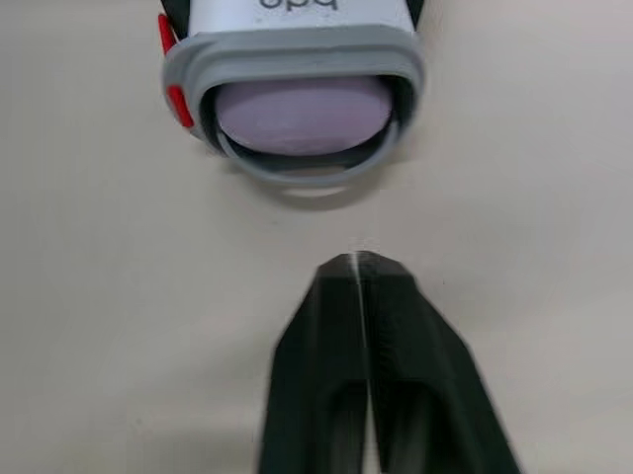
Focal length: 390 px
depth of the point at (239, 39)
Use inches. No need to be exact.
4 inches.
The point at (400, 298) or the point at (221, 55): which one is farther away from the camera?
The point at (221, 55).
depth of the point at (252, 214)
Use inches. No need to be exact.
5 inches.
